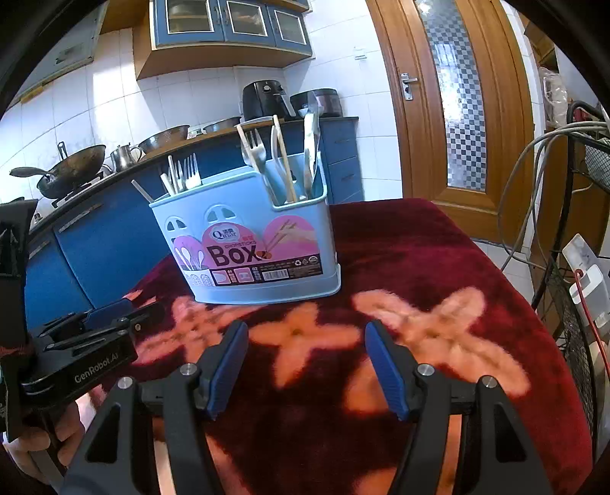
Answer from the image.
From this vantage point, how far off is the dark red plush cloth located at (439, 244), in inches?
11.3
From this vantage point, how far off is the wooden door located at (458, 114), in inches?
36.0
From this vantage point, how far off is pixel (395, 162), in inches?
52.8
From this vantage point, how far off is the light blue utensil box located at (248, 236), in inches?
8.4
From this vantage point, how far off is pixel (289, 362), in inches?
6.8
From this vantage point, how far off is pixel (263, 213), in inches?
7.9
